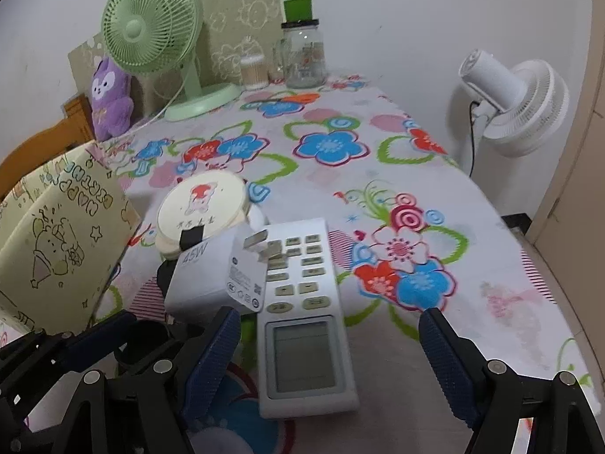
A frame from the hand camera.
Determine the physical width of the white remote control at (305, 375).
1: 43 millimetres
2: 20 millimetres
1
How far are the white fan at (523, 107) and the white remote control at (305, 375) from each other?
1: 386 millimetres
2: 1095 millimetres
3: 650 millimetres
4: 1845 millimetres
3
